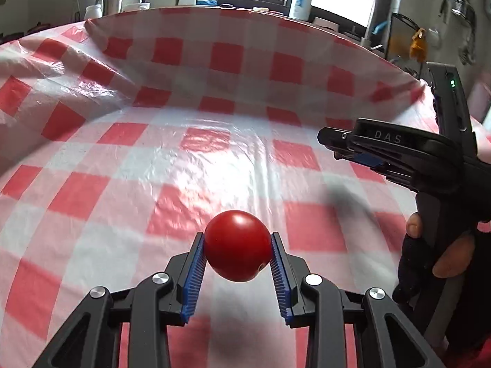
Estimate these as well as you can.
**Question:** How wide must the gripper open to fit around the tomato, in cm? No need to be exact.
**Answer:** 4 cm

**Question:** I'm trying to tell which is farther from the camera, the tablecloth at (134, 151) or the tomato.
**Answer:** the tablecloth

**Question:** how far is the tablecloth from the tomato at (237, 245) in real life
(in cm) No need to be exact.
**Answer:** 18 cm

